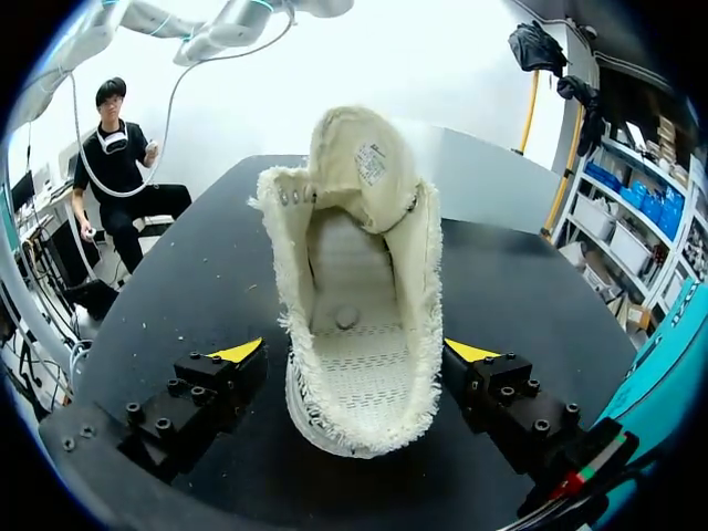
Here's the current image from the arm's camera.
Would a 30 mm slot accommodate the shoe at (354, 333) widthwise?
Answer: no
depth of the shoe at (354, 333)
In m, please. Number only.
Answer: 0.147
